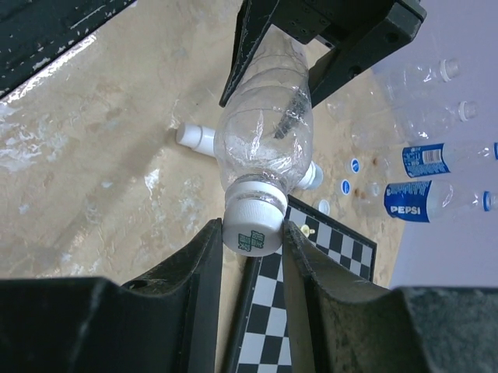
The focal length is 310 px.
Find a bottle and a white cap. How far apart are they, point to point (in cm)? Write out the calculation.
Bottle: pixel (263, 136), depth ≈ 15.9 cm
White cap: pixel (253, 233), depth ≈ 13.7 cm
Difference across the image ≈ 4.8 cm
Depth difference = 15.9 - 13.7 = 2.2 cm
Distance = sqrt(difference across the image^2 + depth difference^2) = sqrt(4.8^2 + 2.2^2) = 5.3 cm
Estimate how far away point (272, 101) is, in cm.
17.2
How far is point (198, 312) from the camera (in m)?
0.08
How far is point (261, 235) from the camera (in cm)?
13.8
